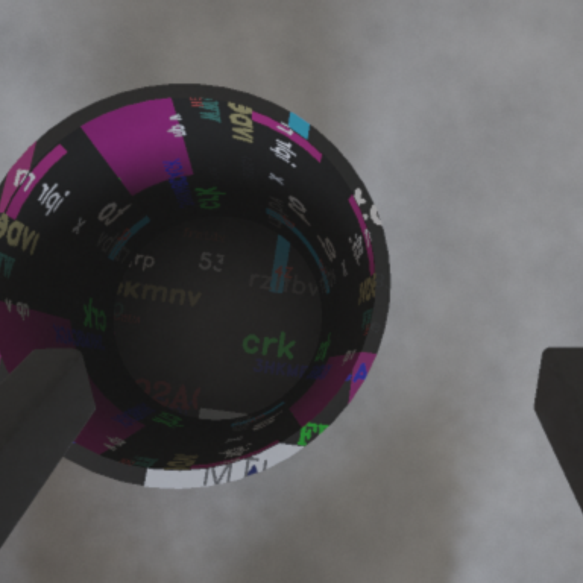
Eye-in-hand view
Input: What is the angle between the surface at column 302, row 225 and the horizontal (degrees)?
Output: 86°
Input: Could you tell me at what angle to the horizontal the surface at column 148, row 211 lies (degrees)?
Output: 86°
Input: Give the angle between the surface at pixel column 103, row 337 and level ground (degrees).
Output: 86°
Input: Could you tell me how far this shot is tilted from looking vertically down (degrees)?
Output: 9°
